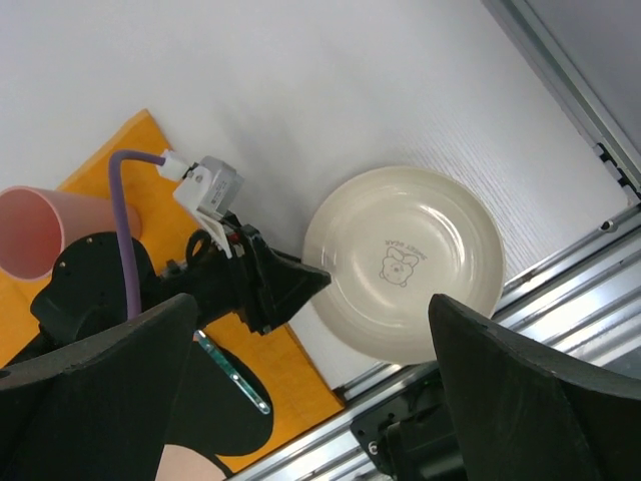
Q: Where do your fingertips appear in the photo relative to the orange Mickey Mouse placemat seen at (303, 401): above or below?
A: In the photo, the fingertips are above the orange Mickey Mouse placemat seen at (303, 401).
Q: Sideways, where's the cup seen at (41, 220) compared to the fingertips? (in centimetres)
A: 28.1 cm left.
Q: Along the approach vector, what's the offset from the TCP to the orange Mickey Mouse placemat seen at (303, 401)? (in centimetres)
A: Roughly 7.0 cm ahead of the tips.
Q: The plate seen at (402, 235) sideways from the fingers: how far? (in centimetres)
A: About 8.9 cm right.
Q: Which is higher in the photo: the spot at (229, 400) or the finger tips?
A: In the photo, the finger tips appear higher than the spot at (229, 400).
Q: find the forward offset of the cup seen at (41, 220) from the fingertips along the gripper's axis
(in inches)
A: It's 7.6 in.
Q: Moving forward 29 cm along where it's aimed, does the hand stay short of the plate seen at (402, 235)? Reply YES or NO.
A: NO
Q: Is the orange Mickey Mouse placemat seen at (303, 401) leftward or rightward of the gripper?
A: Left, as far as I can tell.
